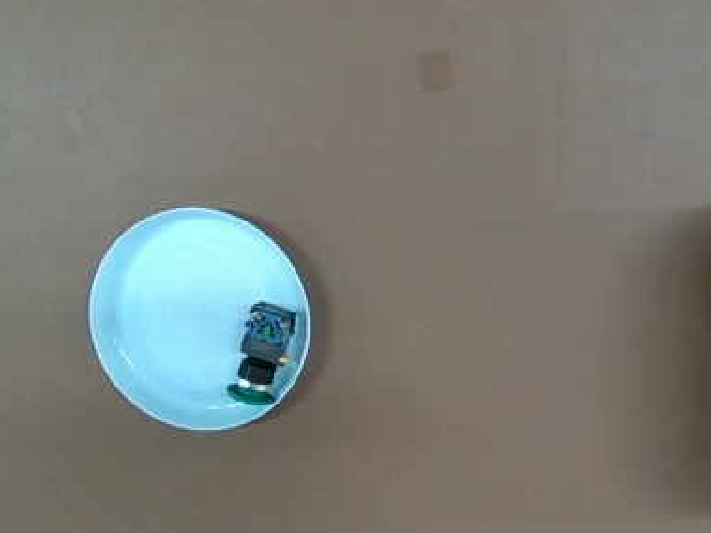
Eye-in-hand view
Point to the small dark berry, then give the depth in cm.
Not in the image
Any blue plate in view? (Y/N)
Y
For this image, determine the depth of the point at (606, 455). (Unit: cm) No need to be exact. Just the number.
58
